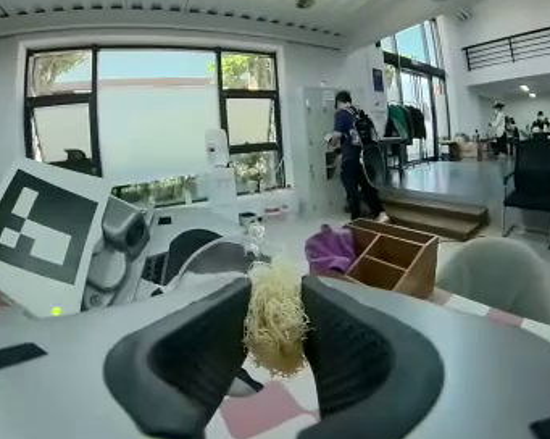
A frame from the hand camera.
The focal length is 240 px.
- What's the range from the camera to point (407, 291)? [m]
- The camera sees point (407, 291) at a depth of 0.377 metres.
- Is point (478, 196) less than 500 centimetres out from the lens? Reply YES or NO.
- YES
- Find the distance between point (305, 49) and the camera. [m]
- From the lens, point (305, 49) is about 3.115 metres away.
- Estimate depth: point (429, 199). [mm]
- Seen from the camera, point (429, 199) lies at a depth of 2790 millimetres.
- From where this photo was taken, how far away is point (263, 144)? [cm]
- The range from the camera to point (263, 144) is 359.8 centimetres.
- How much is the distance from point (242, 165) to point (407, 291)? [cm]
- The distance of point (242, 165) from point (407, 291) is about 338.8 centimetres.
